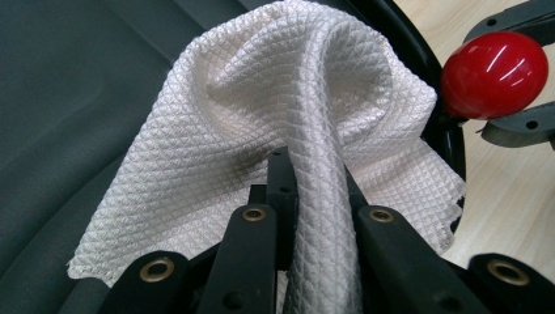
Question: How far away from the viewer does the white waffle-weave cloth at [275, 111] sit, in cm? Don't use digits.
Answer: Thirteen centimetres

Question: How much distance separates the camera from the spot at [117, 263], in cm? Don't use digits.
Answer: Fourteen centimetres

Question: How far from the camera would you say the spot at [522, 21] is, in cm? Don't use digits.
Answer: Ten centimetres

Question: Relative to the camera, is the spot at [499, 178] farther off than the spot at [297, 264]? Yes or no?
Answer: Yes

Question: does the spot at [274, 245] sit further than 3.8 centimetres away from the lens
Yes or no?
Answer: Yes

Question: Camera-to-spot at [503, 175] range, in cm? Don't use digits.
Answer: Twenty-three centimetres

